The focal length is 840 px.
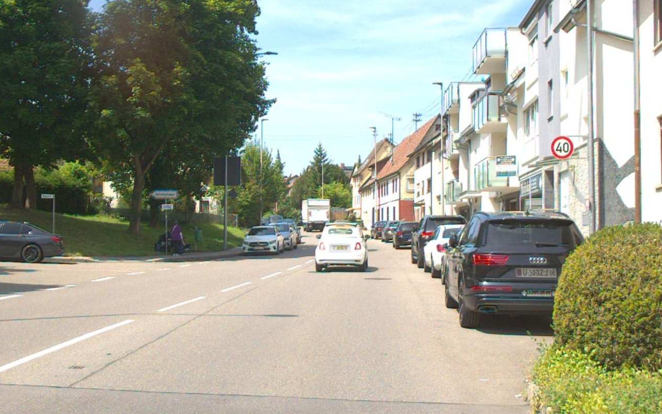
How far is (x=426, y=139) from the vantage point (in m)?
76.1

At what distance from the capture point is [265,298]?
17.1 meters

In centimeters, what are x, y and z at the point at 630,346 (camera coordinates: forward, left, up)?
(667, -232, -103)

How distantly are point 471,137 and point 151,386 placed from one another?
40953 mm

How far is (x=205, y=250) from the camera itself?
4230 cm

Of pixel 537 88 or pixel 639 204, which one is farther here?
pixel 537 88

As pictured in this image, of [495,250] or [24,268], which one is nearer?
[495,250]

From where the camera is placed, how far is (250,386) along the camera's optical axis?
788cm

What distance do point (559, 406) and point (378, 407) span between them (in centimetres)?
145

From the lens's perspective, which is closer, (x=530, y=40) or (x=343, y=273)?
(x=343, y=273)

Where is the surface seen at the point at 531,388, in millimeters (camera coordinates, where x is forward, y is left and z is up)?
(7119, -1671, -1445)

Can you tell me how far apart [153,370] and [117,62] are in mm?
35090

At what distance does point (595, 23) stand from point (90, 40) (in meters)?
22.6

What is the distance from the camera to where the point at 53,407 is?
6834mm

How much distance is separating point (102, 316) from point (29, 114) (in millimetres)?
24071

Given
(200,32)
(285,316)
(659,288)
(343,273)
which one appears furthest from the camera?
(200,32)

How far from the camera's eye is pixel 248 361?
9.23 meters

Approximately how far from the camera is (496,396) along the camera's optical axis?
7691 millimetres

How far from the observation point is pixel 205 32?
125 ft

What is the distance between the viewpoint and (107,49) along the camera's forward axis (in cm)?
3565

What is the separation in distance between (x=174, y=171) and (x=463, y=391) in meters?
44.4

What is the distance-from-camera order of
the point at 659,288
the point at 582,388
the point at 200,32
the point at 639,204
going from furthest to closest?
the point at 200,32 → the point at 639,204 → the point at 659,288 → the point at 582,388

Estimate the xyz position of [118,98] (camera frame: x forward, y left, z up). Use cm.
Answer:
(3533, 910, 443)
